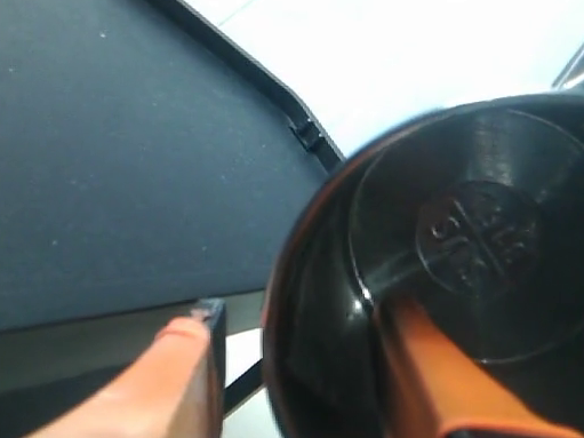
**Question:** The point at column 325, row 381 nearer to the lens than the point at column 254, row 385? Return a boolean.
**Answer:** True

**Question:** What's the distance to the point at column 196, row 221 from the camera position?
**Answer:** About 15.9 centimeters

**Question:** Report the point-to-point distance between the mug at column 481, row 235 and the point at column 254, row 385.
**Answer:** About 18.2 centimeters

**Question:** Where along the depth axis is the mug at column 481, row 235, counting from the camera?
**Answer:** About 12.8 centimeters

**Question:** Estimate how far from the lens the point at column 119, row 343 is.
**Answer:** About 12.1 centimeters

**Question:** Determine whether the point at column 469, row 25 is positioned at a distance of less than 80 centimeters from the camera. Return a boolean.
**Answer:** True

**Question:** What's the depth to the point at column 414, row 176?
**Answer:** About 12.6 centimeters

